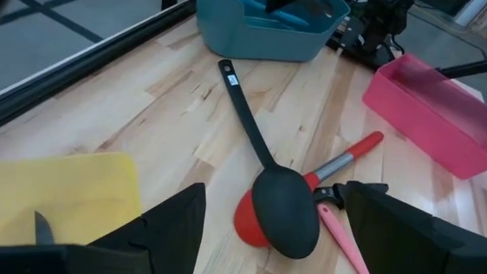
### what in-plane offset gets the end effector aligned with the black ladle near (283, 205) in the wrist cam view
Right by 2.0 centimeters / down by 10.2 centimeters

### what in-plane offset gets the end effector aligned with the knife in the wrist cam view
Left by 19.8 centimeters / down by 9.9 centimeters

### Would the gripper still be short of the knife after advancing 20 centimeters in the direction it points?
No

### From the tips of the fingers, how far forward along the approach axis is the black ladle near (283, 205)?
Roughly 15.8 centimeters

